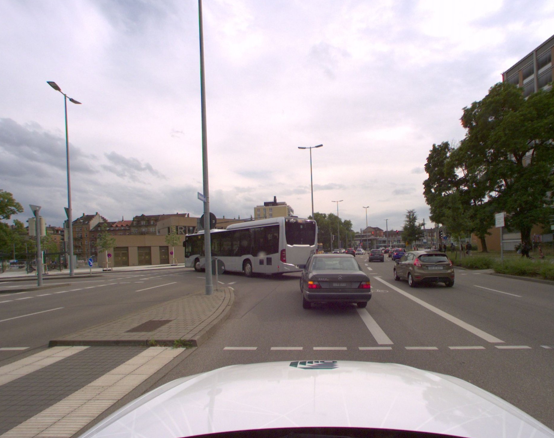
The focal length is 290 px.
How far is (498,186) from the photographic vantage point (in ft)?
102

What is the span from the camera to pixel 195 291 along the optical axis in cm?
1160

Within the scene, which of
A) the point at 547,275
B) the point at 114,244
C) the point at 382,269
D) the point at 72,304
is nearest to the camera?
the point at 72,304

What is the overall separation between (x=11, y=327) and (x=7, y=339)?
1259 millimetres

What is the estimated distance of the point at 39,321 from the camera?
23.1 ft

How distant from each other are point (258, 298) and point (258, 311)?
207 centimetres

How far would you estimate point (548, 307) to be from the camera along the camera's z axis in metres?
6.22

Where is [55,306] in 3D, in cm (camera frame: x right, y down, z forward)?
(-639, 256, 903)

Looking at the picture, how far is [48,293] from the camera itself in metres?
12.5

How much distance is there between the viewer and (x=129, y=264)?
4464 cm

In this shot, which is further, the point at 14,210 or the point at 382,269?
the point at 14,210

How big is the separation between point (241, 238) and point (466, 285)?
49.9 ft

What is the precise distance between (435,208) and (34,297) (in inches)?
1538

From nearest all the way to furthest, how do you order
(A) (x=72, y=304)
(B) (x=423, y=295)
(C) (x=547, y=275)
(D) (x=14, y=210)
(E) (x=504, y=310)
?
(E) (x=504, y=310), (B) (x=423, y=295), (A) (x=72, y=304), (C) (x=547, y=275), (D) (x=14, y=210)

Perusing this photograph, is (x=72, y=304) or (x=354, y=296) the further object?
(x=72, y=304)

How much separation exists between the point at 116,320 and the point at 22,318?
309 centimetres

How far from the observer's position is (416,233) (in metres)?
38.3

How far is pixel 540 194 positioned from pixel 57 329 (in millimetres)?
38059

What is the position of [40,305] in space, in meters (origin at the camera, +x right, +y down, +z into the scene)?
(-7.03, 2.63, 9.41)

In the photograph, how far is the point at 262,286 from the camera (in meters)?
12.2

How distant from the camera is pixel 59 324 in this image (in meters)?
6.73

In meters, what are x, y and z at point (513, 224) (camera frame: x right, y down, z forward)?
(25.45, 0.52, 28.74)

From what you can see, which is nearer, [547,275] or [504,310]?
[504,310]
